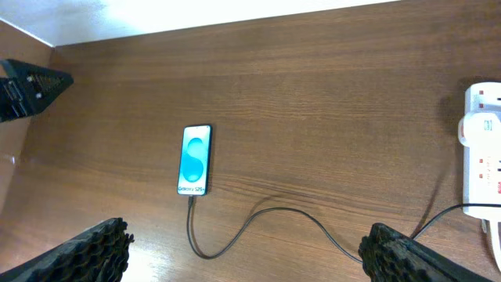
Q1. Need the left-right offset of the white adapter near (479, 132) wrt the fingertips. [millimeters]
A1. right by 326 millimeters

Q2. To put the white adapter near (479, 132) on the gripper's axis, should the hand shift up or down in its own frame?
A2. down

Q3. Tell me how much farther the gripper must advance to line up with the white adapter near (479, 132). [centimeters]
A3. 25.9 centimeters

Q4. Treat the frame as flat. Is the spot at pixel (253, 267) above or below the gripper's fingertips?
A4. below

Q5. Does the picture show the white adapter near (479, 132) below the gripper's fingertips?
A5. no

